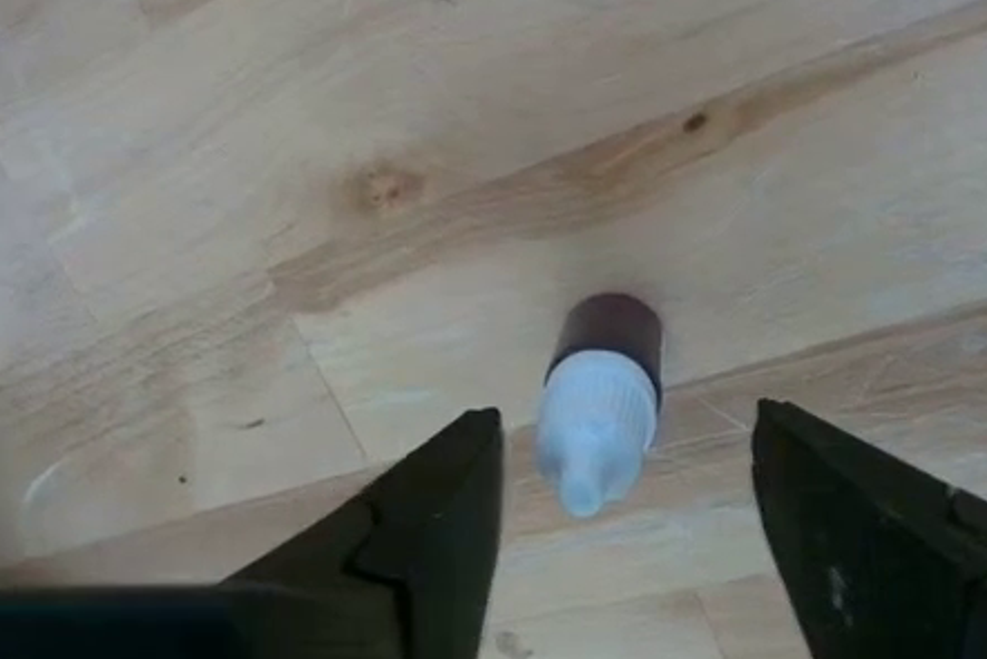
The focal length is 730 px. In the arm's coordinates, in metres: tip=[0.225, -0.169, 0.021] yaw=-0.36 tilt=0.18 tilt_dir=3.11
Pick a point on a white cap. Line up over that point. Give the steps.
White cap: at (601, 396)
Spot straight below the gripper: (622, 421)
Gap right in the picture ≈ -0.003 m
Gap up in the picture ≈ 0.008 m
Picture right, in the arm's axes = (cos(yaw), sin(yaw)) = (cos(-0.36), sin(-0.36)) = (0.936, -0.352)
Picture up, in the arm's axes = (-sin(yaw), cos(yaw)) = (0.352, 0.936)
Move = gap right × picture right + gap up × picture up = -0.003 × (0.936, -0.352) + 0.008 × (0.352, 0.936) = (0.000, 0.009) m
Goal = tip + move = (0.225, -0.169) + (0.000, 0.009) = (0.225, -0.160) m
Length of the move = √(0.000² + 0.009²) = 0.009 m
Lined up before moving (within 0.02 m)? 0.009 < 0.02, so yes
